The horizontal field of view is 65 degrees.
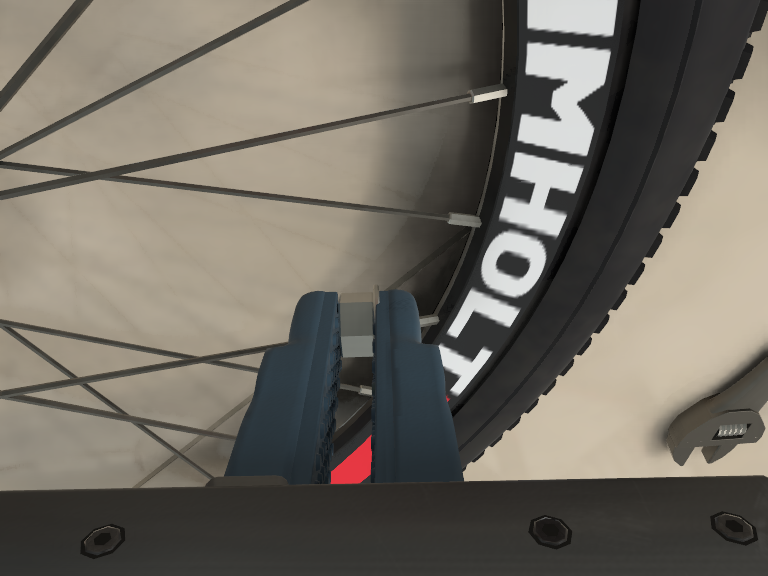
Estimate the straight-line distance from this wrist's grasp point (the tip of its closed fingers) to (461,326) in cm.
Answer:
6.5

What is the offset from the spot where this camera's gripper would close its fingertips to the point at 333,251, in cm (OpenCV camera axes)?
(-1.3, -2.4, 8.0)

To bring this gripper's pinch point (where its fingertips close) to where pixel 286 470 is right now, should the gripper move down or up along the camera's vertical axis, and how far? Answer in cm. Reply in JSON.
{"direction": "down", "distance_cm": 1.9}

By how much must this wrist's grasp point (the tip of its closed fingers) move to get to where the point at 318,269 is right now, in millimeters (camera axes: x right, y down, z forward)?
(-20, -17, 86)

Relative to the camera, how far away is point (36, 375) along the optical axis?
0.289 metres

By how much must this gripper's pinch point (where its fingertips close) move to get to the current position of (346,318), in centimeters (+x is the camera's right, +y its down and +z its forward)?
(-0.2, -0.2, -1.1)

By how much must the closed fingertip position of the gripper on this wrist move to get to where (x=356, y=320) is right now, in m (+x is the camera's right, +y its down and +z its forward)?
(0.000, -0.001, -0.011)

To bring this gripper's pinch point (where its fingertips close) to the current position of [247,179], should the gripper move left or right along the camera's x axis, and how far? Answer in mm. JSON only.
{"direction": "left", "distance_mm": 42}

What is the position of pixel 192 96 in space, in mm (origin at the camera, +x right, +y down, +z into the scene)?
(-61, -61, 192)

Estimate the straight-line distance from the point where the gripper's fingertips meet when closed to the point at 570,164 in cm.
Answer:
7.5

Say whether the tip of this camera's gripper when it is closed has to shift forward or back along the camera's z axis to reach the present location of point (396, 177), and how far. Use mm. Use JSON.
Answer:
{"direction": "forward", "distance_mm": 56}

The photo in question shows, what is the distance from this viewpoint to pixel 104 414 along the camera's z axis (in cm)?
18.3

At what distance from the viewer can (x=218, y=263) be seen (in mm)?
244

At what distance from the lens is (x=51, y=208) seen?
220 mm

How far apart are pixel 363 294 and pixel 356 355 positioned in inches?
0.64

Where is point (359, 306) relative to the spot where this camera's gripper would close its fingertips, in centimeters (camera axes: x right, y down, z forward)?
(0.1, -0.5, -1.0)

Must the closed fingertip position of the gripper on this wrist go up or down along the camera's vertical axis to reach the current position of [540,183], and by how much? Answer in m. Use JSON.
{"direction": "up", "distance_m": 0.040}

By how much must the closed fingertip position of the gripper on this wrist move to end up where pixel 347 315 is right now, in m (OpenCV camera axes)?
(-0.002, -0.003, -0.010)
